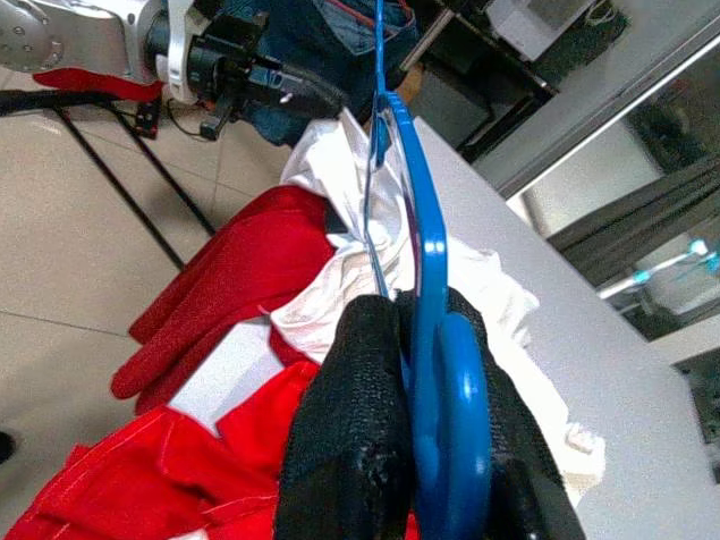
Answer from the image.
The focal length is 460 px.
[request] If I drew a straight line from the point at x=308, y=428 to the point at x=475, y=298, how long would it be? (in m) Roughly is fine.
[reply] distance from the point at x=308, y=428 to the point at x=475, y=298 is roughly 0.43 m
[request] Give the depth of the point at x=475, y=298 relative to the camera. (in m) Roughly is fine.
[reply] The point at x=475, y=298 lies at roughly 0.47 m from the camera.
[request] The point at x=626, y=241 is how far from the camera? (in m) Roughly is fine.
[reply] Relative to the camera, the point at x=626, y=241 sits at a depth of 1.34 m.
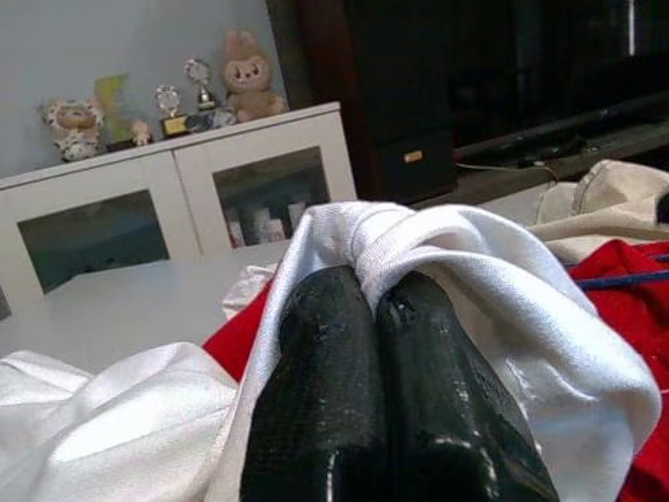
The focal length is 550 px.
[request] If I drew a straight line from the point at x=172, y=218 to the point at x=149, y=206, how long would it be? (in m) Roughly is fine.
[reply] distance from the point at x=172, y=218 to the point at x=149, y=206 is roughly 0.05 m
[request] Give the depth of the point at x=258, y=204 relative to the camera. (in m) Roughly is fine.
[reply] The point at x=258, y=204 lies at roughly 1.16 m from the camera.
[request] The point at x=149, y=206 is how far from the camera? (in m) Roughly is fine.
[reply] Relative to the camera, the point at x=149, y=206 sits at a depth of 1.05 m.
